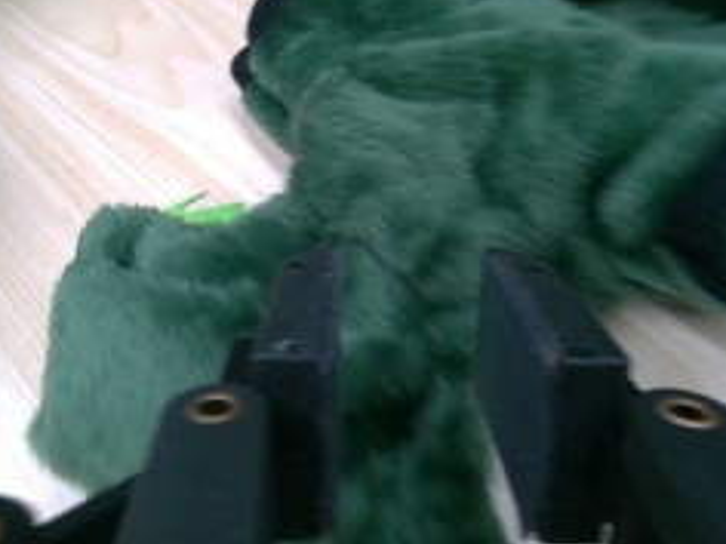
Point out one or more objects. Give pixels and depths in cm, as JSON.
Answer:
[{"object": "green garment", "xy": [619, 84], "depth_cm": 13.8}]

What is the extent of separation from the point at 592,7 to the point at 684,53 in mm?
99

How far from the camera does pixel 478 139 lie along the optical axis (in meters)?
0.147

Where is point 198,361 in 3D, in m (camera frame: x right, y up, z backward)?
(-0.024, -0.013, -0.097)

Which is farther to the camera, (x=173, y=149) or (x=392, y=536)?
(x=173, y=149)

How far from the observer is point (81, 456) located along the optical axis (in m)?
0.104

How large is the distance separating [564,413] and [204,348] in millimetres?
51

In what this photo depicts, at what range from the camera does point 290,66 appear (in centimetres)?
19.4

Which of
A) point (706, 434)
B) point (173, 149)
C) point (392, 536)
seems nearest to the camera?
point (706, 434)

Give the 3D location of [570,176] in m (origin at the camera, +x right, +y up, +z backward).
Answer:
(0.044, 0.020, -0.143)

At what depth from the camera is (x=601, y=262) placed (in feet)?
0.499

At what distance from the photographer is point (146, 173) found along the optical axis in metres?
0.212

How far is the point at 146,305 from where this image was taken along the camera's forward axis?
0.103m

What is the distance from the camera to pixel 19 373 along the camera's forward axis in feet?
0.578

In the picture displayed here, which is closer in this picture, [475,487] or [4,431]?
[475,487]

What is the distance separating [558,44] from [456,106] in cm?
2.6

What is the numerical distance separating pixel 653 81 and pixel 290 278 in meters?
0.091

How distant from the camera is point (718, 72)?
0.423 ft
